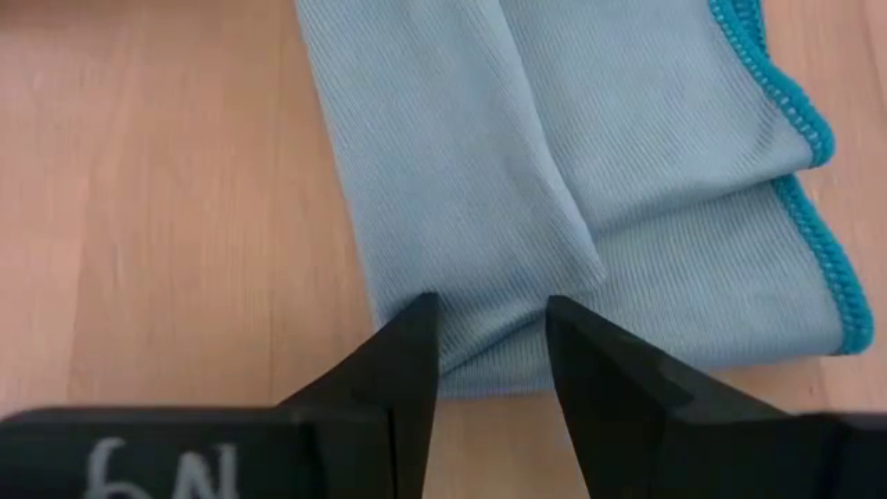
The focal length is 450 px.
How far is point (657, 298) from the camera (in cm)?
10.9
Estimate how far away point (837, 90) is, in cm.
12.7
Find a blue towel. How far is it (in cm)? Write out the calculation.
Location: (555, 182)
Edge pixels: (349, 204), (833, 147)
Size in pixels = sqrt((833 - 349)^2 + (204 - 147)^2) = 487 px
Physical size: about 12.1 cm
Depth = focal length * physical size / size in pixels = 450 * 12.1 / 487 = 11.2 cm
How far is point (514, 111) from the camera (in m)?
0.11
